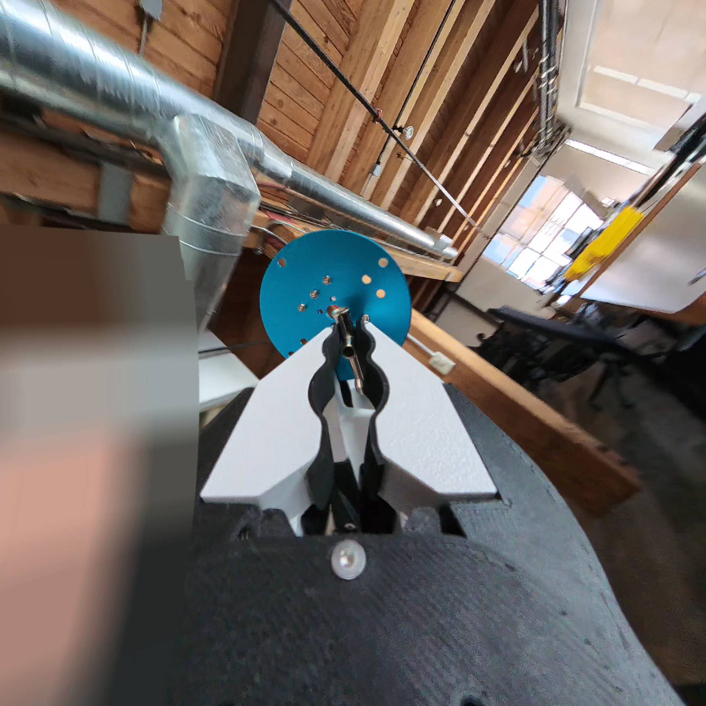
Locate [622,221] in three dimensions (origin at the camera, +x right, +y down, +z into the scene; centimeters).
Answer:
(153.7, -74.7, 168.8)

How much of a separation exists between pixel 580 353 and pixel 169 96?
2.90 meters

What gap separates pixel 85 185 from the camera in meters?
1.47

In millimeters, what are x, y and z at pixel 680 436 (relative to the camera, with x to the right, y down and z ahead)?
(1572, 402, 1423)

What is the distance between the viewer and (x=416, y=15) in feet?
9.46

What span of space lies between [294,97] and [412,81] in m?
1.33

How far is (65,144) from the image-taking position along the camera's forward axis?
1395 mm

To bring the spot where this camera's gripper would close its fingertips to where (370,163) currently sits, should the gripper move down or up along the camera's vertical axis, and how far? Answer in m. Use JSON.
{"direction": "up", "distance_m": 2.142}

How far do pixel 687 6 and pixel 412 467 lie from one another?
22.180ft

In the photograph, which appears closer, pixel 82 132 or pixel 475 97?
pixel 82 132

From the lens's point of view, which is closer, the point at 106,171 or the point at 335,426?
the point at 335,426

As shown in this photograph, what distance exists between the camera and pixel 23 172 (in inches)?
51.17

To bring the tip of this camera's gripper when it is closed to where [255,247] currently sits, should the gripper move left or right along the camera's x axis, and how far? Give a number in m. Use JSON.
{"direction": "left", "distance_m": 0.771}

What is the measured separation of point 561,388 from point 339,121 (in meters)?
3.85

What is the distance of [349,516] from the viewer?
16.0cm

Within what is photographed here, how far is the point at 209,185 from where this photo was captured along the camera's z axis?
4.857 ft

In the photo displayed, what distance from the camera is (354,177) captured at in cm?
348.0

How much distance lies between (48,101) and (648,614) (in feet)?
9.47

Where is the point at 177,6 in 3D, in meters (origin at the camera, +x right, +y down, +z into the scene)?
(-1.019, -2.009, 1.719)

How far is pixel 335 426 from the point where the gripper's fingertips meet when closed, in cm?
5.3

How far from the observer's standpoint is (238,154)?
168.9 centimetres

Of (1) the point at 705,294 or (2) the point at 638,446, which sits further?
(2) the point at 638,446

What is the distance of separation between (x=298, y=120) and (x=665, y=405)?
3469mm

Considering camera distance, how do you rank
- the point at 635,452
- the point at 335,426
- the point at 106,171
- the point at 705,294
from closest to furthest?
the point at 335,426 < the point at 705,294 < the point at 106,171 < the point at 635,452

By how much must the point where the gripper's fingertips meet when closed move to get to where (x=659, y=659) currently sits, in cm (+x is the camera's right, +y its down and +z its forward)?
(90.4, 91.5, 72.0)

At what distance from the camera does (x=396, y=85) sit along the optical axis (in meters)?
3.08

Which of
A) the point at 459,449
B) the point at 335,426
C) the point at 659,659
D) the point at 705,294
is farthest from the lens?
the point at 659,659
